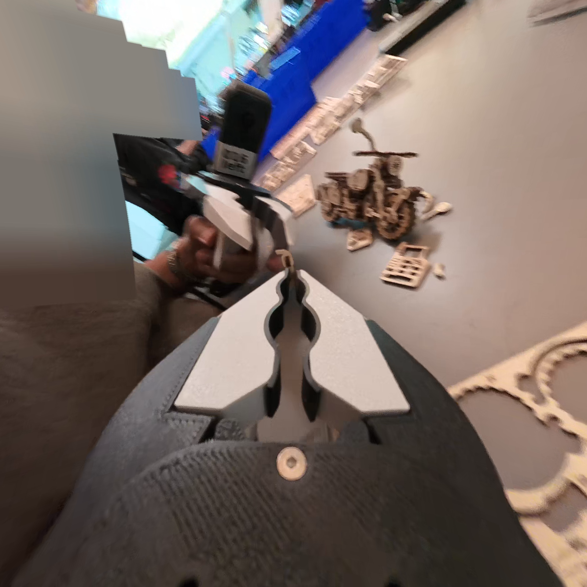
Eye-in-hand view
[request] Depth of the spot at (x=585, y=370) from the viewer? Give it in m. Answer in JSON.
[reply] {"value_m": 0.103}
[request] Could you estimate how far the spot at (x=503, y=243) is from the camera? Give it in m. Answer in JSON.
[reply] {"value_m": 0.151}
[request] Identify whichever of the spot at (x=532, y=176) and the spot at (x=5, y=467) lies farther from the camera. Answer in JSON.
[reply] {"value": "spot at (x=532, y=176)"}
[request] Tell me: the spot at (x=339, y=430) or the spot at (x=389, y=67), which is nearer the camera? Answer in JSON.
[reply] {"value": "spot at (x=339, y=430)"}
